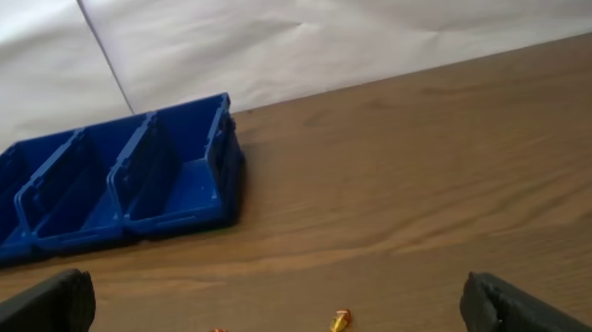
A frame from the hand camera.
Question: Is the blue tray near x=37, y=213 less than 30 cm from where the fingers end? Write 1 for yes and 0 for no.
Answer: 0

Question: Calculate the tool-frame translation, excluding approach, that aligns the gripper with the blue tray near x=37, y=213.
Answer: 25.0 cm left, then 16.9 cm down

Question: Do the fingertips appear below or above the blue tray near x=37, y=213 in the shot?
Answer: below

